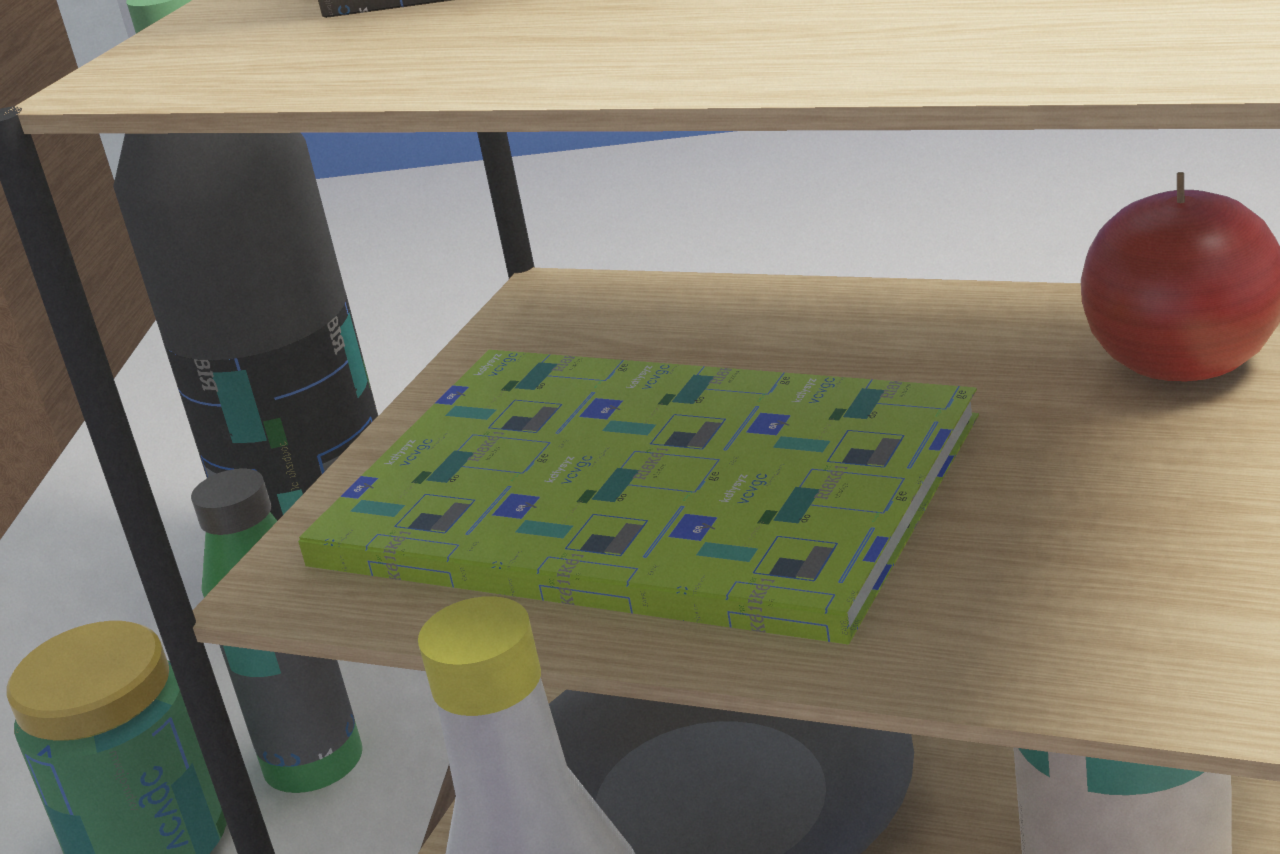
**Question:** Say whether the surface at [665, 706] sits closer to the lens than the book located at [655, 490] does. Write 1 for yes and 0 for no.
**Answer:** 0

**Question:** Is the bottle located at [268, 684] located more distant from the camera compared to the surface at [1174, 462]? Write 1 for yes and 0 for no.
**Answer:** 1

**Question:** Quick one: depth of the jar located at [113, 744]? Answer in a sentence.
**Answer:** From where the picture was taken, the jar located at [113, 744] is about 74.0 cm away.

